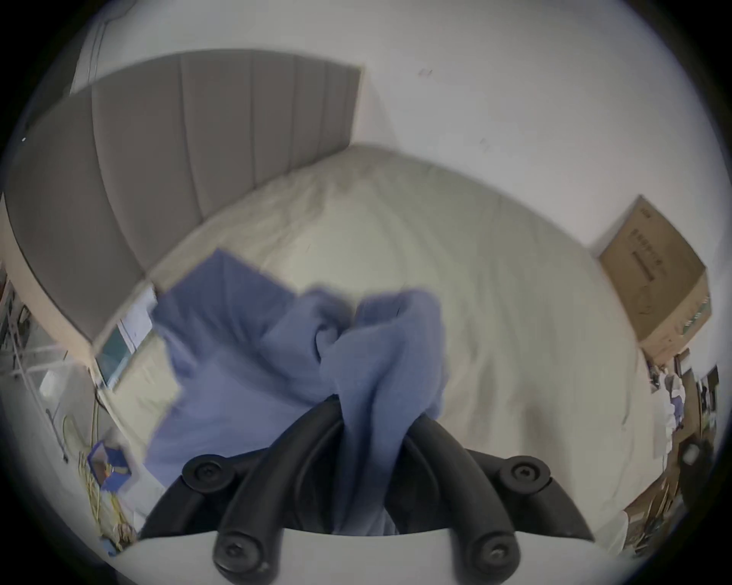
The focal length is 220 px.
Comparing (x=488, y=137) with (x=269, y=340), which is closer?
(x=269, y=340)

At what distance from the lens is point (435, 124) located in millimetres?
708

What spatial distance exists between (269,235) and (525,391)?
0.469 m

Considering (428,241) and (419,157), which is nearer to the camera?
(428,241)

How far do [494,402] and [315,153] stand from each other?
30.79 inches

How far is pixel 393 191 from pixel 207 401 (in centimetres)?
56.0

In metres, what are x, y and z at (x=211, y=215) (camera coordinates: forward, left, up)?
(0.348, 0.313, 0.158)

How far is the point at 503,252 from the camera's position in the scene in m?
0.437

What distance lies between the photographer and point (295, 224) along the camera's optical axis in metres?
0.366

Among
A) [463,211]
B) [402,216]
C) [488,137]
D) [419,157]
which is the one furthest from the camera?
[419,157]

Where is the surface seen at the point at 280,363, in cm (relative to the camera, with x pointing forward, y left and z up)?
(19.5, 8.5, -6.9)

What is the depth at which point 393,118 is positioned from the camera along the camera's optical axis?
2.436 feet

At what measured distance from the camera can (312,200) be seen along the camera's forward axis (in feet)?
1.398

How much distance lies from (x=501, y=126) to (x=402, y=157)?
46.7cm

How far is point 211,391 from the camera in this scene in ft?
0.518

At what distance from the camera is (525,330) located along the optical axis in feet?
0.985

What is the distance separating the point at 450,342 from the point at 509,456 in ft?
0.566

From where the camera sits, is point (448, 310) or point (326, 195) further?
point (326, 195)

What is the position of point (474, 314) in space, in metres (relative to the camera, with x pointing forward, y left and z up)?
(0.301, -0.163, -0.032)

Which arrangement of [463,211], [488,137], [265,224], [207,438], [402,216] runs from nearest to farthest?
[207,438], [265,224], [402,216], [463,211], [488,137]

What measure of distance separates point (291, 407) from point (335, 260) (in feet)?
0.715

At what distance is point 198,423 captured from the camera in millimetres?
138

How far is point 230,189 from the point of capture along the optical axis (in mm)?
367
